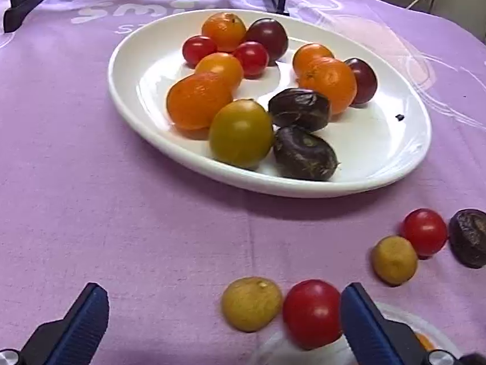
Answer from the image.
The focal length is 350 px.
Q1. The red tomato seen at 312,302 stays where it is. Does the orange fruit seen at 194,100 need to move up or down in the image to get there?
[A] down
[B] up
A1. [A]

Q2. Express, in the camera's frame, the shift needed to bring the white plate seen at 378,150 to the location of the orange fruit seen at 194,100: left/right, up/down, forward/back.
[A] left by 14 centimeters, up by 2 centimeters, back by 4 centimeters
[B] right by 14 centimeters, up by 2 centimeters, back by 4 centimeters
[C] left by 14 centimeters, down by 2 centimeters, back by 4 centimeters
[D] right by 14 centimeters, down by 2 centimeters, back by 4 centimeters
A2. [A]

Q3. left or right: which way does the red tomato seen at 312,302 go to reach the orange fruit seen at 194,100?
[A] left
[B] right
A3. [A]

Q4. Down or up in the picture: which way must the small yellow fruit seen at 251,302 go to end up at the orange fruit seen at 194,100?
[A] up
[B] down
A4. [A]

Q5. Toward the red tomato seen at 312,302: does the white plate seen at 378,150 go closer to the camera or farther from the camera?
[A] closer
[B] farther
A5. [A]

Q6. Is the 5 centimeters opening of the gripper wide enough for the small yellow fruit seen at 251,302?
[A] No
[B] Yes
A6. [B]

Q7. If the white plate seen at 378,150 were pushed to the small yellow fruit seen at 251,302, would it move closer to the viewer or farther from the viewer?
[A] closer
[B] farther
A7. [A]

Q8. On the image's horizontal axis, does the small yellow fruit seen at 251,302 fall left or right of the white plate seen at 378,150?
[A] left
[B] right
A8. [A]

